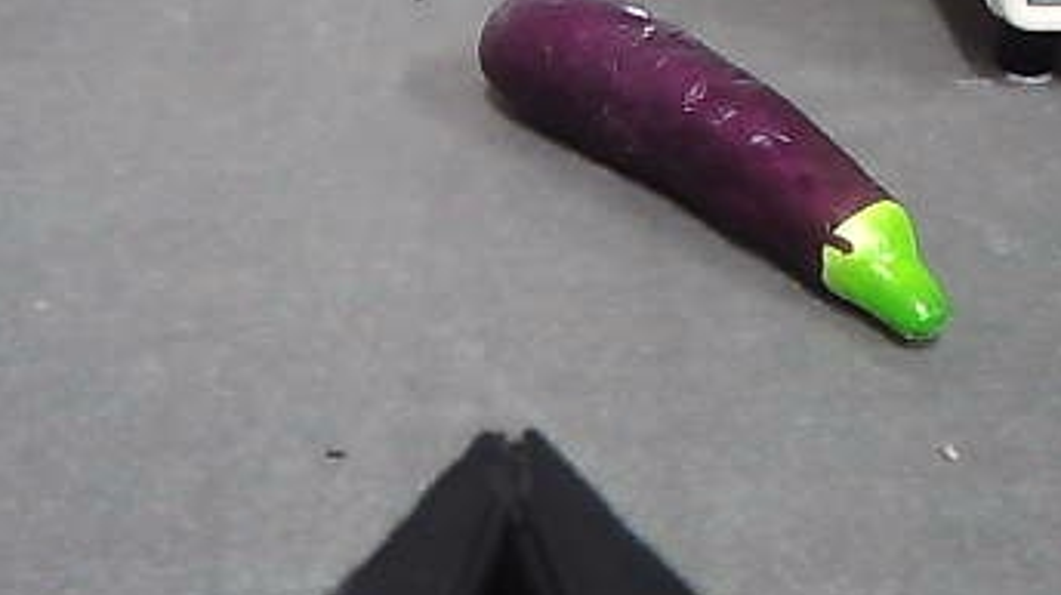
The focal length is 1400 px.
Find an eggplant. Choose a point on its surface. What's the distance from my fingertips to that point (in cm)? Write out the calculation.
Where the fingertips would meet: pixel (518, 532), depth ≈ 12.3 cm
Eggplant: pixel (584, 63), depth ≈ 38.9 cm
Ahead = object depth − fingertip depth = 38.9 − 12.3 = 26.6 cm
Right of the fingertips ≈ 2.0 cm
Down from the fingertips ≈ -6.7 cm
Total distance = √(ahead² + right² + down²) = √(26.6² + 2.0² + (-6.7)²) = 27.5 cm
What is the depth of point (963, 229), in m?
0.37
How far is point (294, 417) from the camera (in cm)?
31.4
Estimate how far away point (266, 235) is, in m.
0.37
